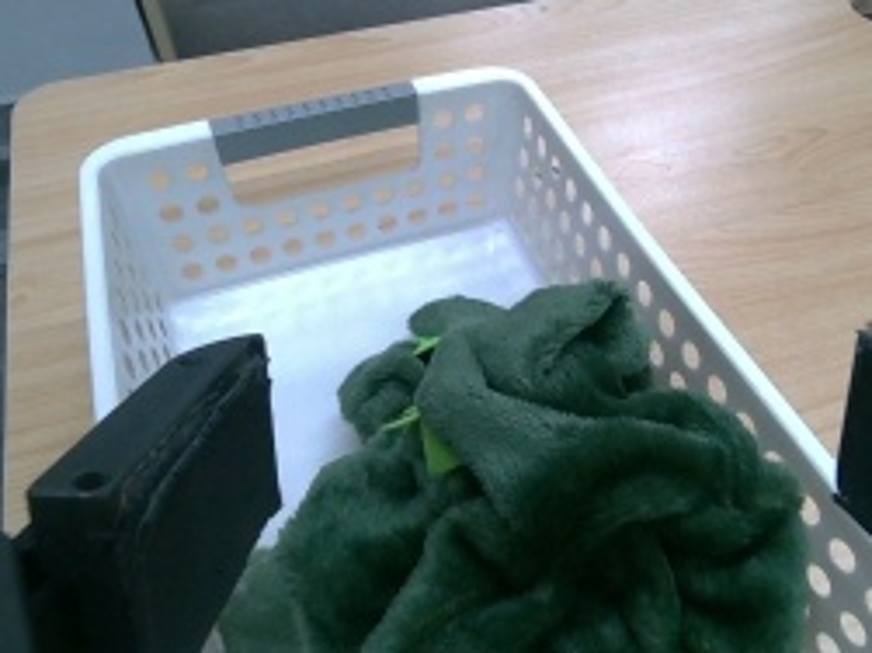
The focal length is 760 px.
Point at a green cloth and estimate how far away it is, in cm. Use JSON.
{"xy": [543, 599], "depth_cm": 18.5}
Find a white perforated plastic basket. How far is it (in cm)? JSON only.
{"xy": [307, 269], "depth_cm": 33.1}
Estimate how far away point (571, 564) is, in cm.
19.6
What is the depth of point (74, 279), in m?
0.330
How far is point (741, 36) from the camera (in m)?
0.476
